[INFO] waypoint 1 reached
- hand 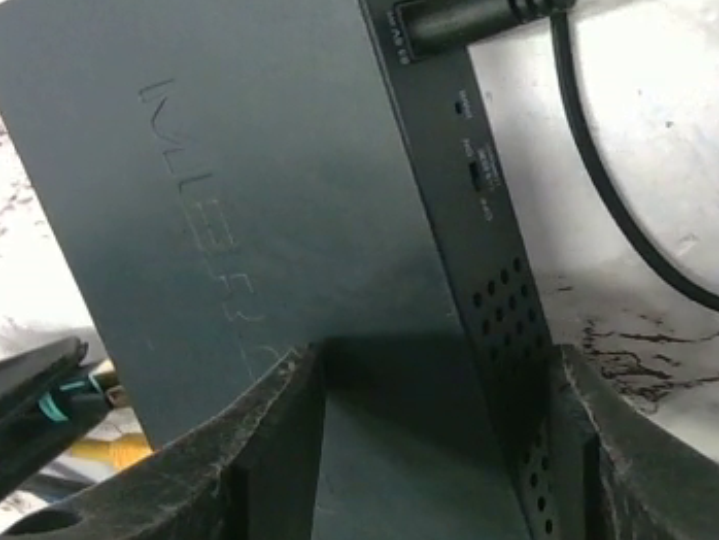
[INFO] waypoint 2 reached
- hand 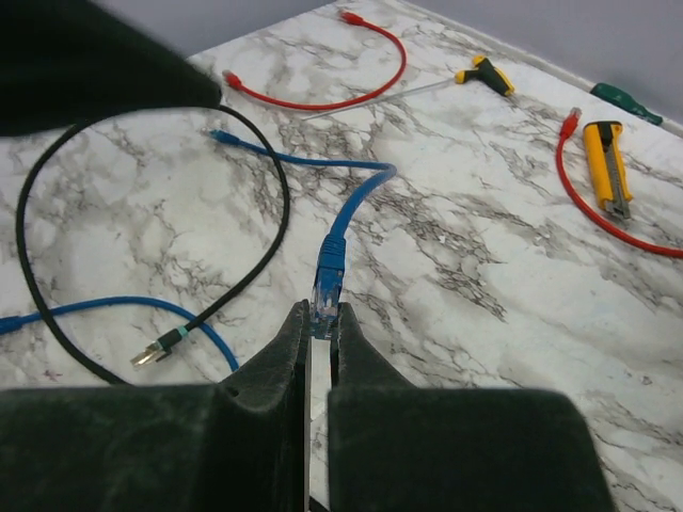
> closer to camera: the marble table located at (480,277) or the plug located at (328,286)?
That's the plug.
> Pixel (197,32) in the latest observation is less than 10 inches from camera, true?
No
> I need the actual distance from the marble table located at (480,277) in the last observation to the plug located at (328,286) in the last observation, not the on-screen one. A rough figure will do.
My estimate is 10 inches.
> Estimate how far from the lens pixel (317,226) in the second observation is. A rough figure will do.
Approximately 15 inches.
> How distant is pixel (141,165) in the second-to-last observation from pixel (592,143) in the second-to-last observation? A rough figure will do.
Somewhere around 3 inches.
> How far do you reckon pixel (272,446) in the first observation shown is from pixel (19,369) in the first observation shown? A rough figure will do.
It's about 6 inches.
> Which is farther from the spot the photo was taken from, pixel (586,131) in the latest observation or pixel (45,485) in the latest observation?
The more distant is pixel (586,131) in the latest observation.
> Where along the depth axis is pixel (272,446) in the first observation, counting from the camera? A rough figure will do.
That's 4 inches.
